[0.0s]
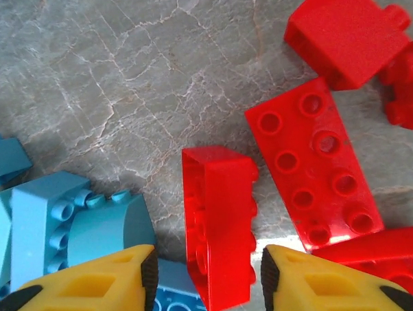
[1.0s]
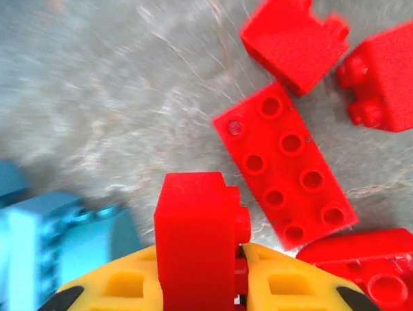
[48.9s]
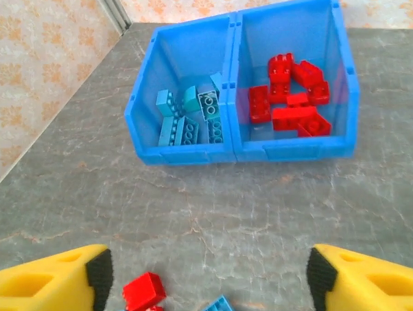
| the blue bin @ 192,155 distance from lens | 16 inches. |
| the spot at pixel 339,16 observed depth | 14 inches. |
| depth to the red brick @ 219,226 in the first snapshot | 4 inches. |
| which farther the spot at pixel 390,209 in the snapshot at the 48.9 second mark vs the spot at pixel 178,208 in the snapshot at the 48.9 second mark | The spot at pixel 178,208 in the snapshot at the 48.9 second mark. |
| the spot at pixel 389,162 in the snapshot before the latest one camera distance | 4 inches. |
